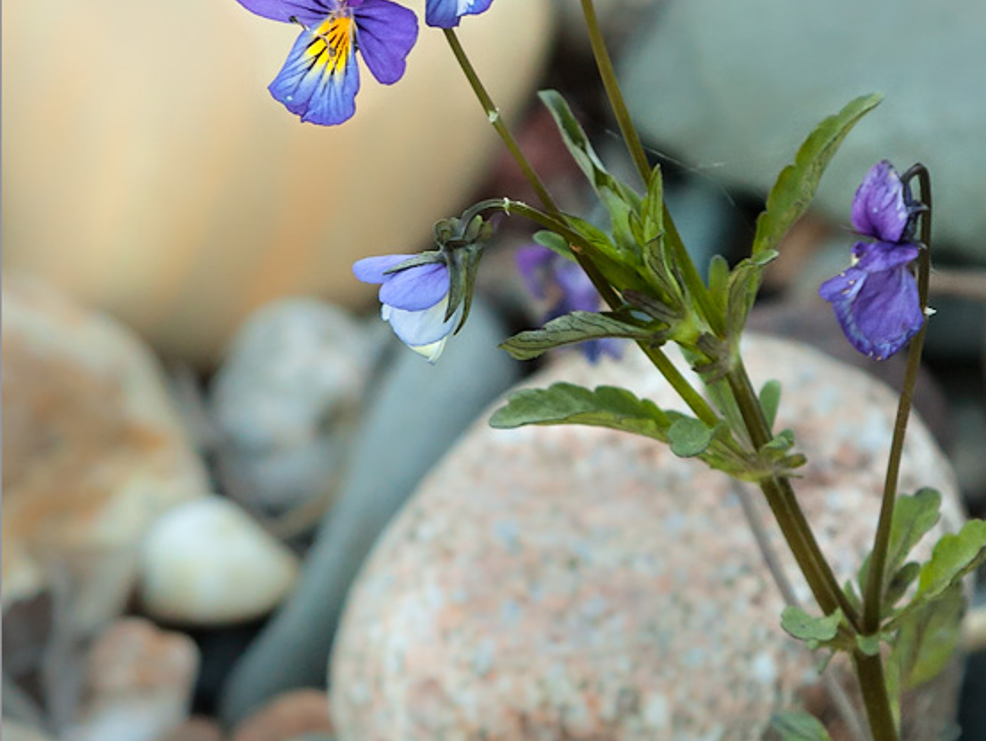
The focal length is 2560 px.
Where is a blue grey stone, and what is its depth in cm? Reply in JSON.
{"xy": [374, 499], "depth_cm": 26.2}
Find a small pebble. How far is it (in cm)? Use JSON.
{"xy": [212, 565], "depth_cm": 26.6}
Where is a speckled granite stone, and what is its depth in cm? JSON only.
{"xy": [607, 643], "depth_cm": 21.7}
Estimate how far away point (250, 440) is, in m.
0.288
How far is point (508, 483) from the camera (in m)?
0.228
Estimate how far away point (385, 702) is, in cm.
22.1
